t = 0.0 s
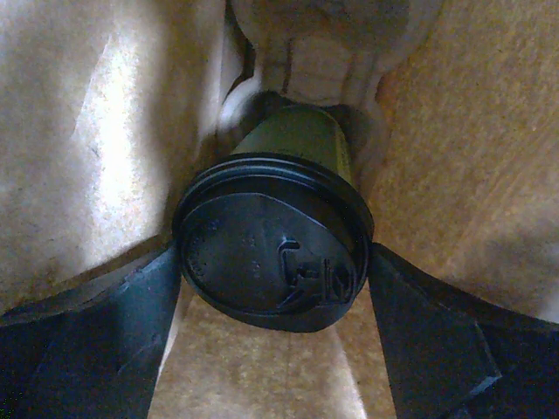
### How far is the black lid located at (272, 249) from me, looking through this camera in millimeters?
approx. 119 millimeters

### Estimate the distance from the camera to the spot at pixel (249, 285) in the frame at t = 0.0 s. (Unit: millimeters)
approx. 121 millimeters

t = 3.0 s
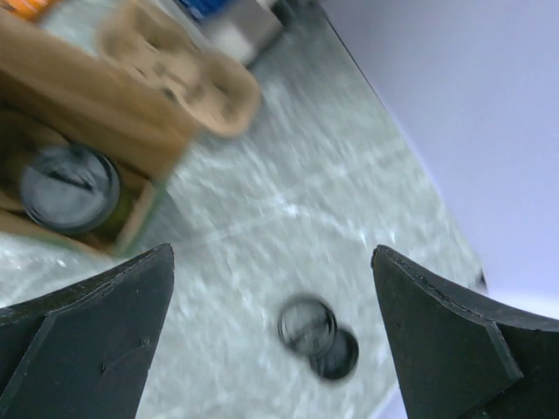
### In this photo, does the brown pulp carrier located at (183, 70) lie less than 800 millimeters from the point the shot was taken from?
yep

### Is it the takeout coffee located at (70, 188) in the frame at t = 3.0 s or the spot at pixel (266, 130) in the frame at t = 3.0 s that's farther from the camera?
the spot at pixel (266, 130) in the frame at t = 3.0 s

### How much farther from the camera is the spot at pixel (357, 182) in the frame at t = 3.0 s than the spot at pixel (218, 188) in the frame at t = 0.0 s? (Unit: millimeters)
494 millimeters

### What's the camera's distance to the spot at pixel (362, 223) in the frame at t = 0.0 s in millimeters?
approx. 126 millimeters

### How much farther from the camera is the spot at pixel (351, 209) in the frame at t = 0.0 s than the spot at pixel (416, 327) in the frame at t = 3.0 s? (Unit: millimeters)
25 millimeters

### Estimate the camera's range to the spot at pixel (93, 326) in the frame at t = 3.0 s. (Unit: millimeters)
approx. 86 millimeters

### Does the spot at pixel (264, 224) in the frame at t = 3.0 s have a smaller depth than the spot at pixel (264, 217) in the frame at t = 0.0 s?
nope

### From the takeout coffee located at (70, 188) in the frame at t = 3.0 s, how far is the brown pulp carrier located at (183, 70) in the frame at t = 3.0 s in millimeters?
approx. 223 millimeters

